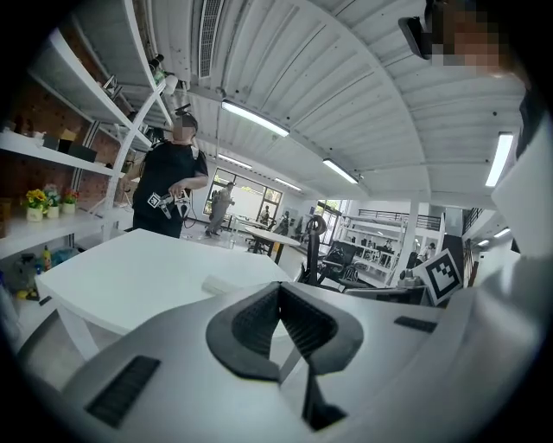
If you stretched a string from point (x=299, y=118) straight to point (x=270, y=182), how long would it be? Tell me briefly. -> roughly 9.9 ft
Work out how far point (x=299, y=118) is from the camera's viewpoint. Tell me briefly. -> 6.7 ft, roughly.
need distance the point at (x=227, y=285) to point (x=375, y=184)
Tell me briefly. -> About 14.4 ft apart.
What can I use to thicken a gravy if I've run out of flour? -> Cornstarch mixed with cold water.
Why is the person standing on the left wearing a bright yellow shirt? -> Their shirt is black, not yellow.
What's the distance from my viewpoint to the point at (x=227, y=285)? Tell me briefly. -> Maybe 1.2 ft.
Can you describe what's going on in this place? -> This is a wide fisheye view of a bright, open workspace with a curved white ceiling and strip lights. A gripper with dark ribbed fingers is in the foreground near a white table, and a person in dark clothes stands beyond it. Shelves with potted flowers line the left side, and more tables and chairs are further back.
